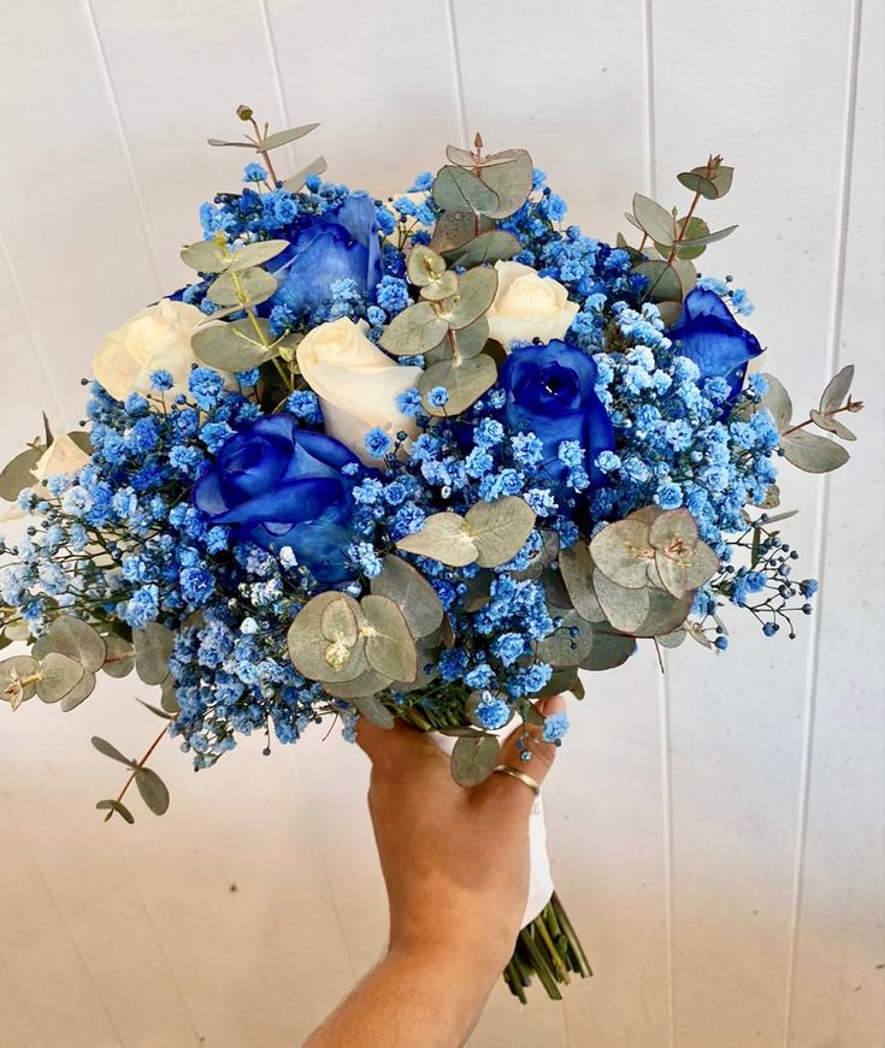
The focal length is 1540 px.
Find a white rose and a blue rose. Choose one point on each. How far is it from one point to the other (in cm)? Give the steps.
White rose: at (355, 384), depth ≈ 70.6 cm
Blue rose: at (283, 493), depth ≈ 68.8 cm
Difference across the image ≈ 5.9 cm
Depth difference = 70.6 − 68.8 = 1.8 cm
Straight-line distance = √(difference across the image² + depth difference²) = √(5.9² + 1.8²) = 6.2 cm
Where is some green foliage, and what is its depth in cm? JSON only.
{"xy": [475, 534], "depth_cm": 69.9}
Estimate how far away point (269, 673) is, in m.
0.730
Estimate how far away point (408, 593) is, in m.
0.710
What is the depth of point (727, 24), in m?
0.871
